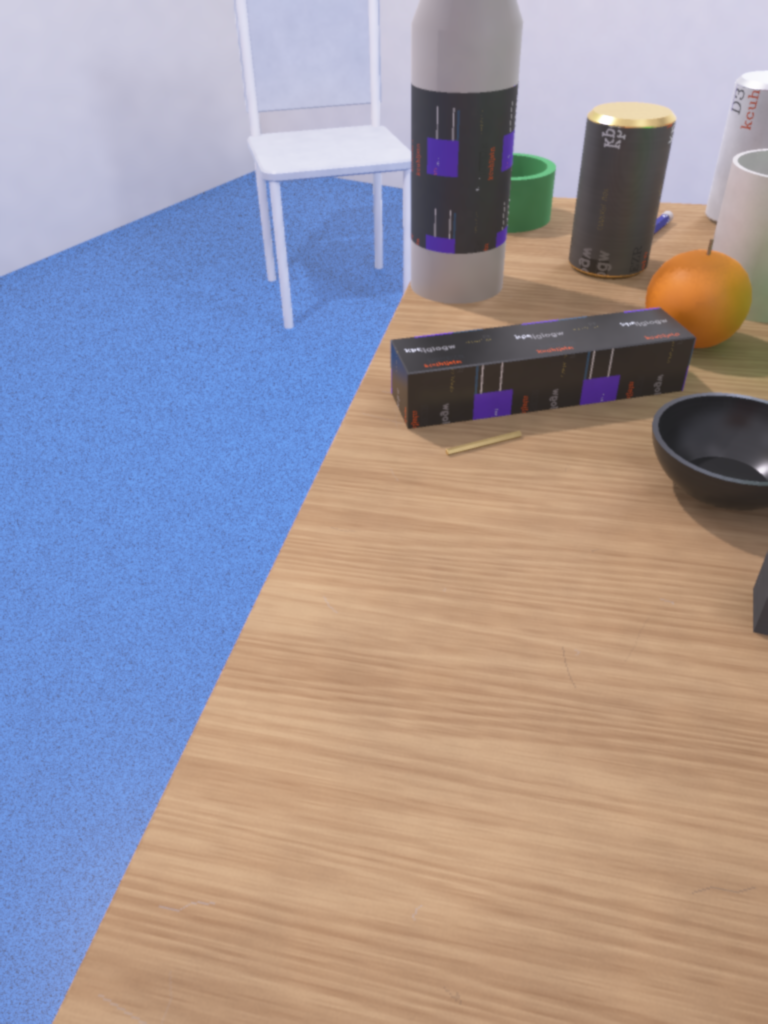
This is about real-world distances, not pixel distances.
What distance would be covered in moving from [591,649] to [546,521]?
88mm

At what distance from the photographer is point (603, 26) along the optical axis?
2.74 metres

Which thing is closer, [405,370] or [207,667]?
[405,370]

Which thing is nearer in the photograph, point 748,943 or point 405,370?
point 748,943

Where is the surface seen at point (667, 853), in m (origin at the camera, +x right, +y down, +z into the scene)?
(0.098, 0.118, 0.272)

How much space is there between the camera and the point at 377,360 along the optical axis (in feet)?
1.81

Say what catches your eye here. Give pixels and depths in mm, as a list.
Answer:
- bowl (715, 447): 449 mm
- can (620, 188): 606 mm

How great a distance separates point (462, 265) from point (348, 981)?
49.7 cm

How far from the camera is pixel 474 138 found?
54.8 cm

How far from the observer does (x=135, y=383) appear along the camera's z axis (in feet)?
7.12

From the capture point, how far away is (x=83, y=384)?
7.121 feet

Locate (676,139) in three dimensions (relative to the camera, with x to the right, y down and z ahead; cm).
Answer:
(104.6, -133.2, 282.0)

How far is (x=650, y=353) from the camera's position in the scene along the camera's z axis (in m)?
0.49

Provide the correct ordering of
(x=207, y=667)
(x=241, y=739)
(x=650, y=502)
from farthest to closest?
1. (x=207, y=667)
2. (x=650, y=502)
3. (x=241, y=739)

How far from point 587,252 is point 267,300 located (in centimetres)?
206.8

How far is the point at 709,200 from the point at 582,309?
0.25 meters

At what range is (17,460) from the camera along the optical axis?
1.89 meters

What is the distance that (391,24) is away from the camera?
311.6 cm
